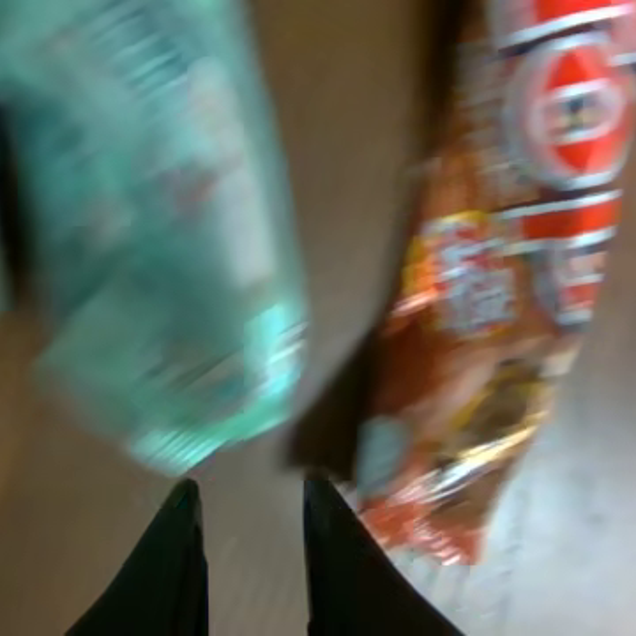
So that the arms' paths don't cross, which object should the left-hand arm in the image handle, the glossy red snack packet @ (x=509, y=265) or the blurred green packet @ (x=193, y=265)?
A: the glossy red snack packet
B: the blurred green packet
B
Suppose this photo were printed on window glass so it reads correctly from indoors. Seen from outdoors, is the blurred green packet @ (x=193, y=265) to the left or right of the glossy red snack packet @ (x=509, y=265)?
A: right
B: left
A
